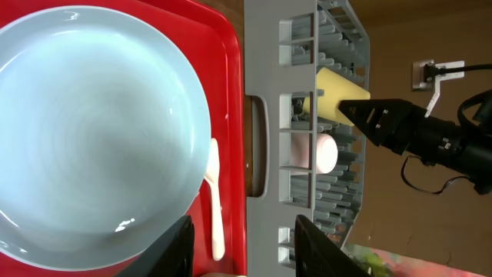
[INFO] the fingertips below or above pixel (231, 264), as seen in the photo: above
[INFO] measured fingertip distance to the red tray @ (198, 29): 23.8 centimetres
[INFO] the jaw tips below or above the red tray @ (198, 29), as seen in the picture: below
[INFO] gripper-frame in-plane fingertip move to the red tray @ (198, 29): 5.2 centimetres left, 6.0 centimetres up
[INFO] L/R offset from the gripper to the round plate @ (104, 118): 10.8 centimetres left
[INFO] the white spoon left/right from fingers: 3.7 centimetres left
